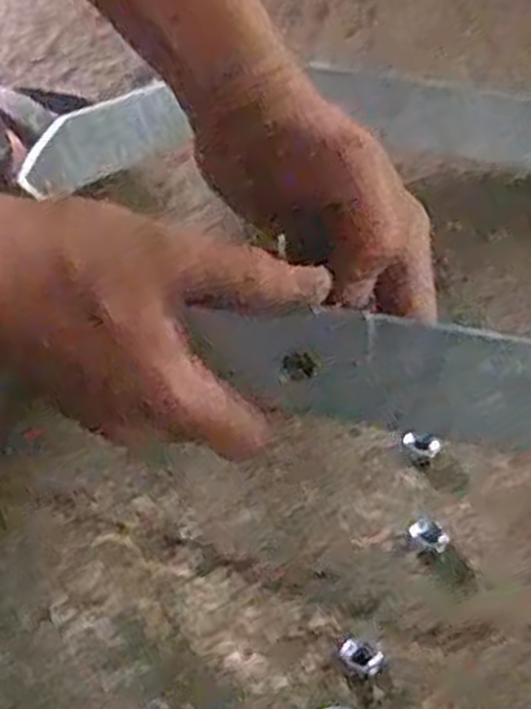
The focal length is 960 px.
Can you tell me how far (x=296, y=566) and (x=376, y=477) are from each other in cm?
7.1

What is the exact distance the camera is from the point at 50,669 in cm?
44.2

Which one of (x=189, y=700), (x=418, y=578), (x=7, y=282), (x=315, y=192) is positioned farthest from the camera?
(x=418, y=578)

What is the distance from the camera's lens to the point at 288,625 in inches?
18.40

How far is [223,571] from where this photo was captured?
1.594 ft

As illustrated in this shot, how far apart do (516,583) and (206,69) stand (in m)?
0.29

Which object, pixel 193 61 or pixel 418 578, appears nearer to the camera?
pixel 193 61

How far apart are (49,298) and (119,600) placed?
0.20 metres

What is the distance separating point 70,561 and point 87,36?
45.9cm

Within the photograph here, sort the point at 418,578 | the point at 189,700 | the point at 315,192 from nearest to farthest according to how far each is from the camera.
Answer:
1. the point at 315,192
2. the point at 189,700
3. the point at 418,578

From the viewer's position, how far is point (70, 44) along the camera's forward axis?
30.35 inches

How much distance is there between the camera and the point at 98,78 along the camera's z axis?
2.488ft

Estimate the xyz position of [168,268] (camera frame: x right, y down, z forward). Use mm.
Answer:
(-35, -30, 345)

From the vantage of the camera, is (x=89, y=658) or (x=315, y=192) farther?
(x=89, y=658)

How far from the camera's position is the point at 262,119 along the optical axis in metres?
0.39

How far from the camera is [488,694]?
455mm

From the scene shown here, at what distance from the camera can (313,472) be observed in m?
0.53

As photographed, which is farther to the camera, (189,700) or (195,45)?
(189,700)

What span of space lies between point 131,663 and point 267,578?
83mm

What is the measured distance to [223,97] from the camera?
39.2 cm

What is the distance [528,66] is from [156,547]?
523 millimetres

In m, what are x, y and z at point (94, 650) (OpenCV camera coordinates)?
(-0.083, 0.144, 0.451)

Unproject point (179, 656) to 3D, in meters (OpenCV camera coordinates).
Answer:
(-0.041, 0.147, 0.451)
